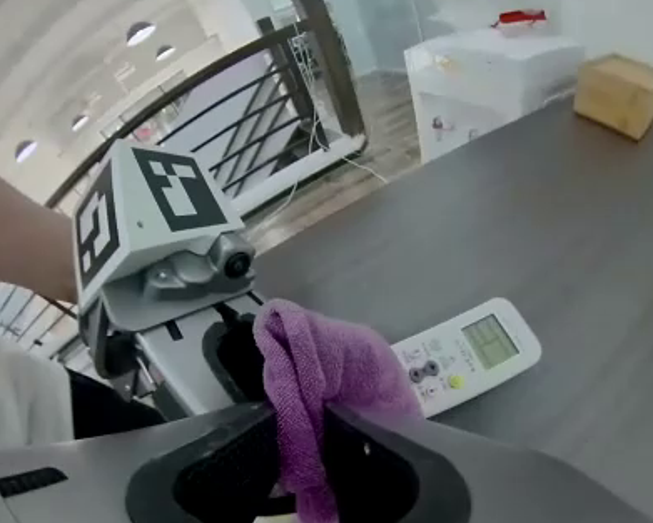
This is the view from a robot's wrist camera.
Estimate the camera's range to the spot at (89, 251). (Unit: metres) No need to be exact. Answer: 0.10 metres, roughly.
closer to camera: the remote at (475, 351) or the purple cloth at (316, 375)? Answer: The purple cloth is closest.
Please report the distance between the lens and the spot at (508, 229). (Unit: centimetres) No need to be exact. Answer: Estimated at 21 centimetres.
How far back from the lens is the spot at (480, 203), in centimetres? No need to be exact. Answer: The camera is 24 centimetres from the spot at (480, 203).
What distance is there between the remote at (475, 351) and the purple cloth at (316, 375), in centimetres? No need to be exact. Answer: Roughly 11 centimetres in a straight line.
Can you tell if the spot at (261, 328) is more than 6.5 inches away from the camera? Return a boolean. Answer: false
